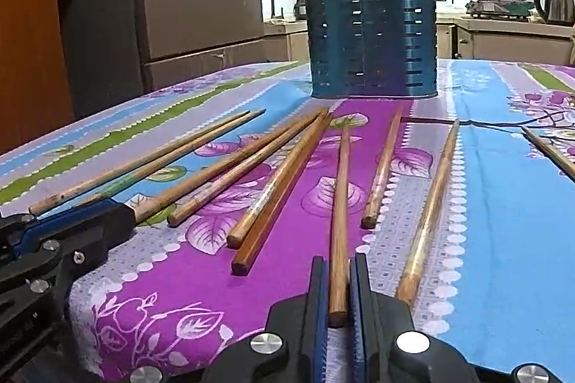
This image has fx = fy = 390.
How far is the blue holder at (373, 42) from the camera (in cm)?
43.9
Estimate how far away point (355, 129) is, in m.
0.31
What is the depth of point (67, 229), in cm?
13.7
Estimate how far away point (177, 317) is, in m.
0.12
